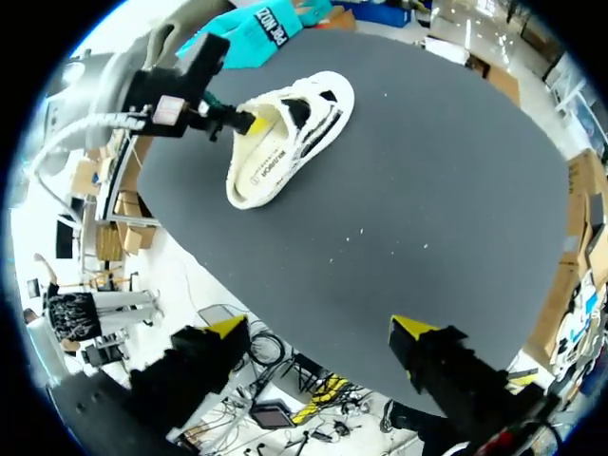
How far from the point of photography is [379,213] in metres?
0.28

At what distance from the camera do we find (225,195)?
13.64 inches

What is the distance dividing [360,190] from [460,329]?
0.902 ft

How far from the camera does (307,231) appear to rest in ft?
0.99

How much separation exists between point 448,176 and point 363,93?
0.690 ft

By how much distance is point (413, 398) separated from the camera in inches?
9.61

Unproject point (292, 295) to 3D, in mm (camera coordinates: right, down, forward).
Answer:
(-39, 84, 306)

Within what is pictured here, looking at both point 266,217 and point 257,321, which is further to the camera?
point 257,321

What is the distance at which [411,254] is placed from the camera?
0.860 feet

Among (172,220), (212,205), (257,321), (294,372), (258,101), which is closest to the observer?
(258,101)

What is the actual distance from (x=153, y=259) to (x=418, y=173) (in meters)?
2.19

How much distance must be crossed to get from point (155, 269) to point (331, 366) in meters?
2.02

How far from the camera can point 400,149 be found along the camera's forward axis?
267 mm

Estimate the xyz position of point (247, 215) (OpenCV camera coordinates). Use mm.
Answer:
(-121, -48, 332)

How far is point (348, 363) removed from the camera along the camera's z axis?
279 millimetres

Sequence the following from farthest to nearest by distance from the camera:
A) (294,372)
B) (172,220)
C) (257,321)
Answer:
(257,321), (294,372), (172,220)

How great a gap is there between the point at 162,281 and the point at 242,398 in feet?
4.29

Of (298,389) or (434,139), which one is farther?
(298,389)

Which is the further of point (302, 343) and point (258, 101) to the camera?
point (302, 343)

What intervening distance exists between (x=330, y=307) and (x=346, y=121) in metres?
0.29

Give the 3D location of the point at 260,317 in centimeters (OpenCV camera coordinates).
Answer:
(-9.8, 13.1, 32.0)

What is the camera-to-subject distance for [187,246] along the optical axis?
1.222ft

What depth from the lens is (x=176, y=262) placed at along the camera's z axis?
138.1 centimetres
